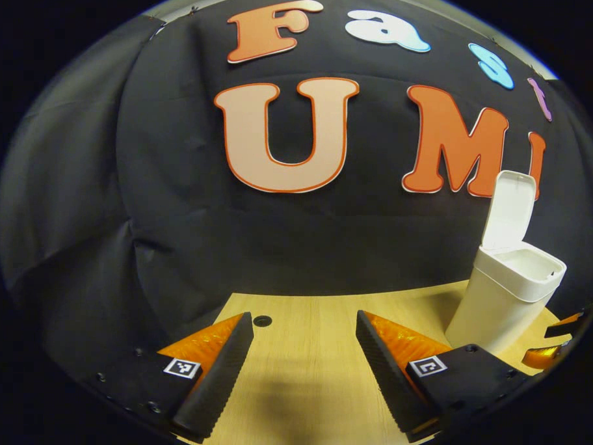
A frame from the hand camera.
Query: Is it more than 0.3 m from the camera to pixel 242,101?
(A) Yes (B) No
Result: (A)
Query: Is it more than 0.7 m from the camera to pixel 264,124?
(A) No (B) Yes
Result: (A)
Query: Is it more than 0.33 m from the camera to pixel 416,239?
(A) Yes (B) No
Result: (A)
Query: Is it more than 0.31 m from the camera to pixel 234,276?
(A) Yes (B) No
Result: (A)
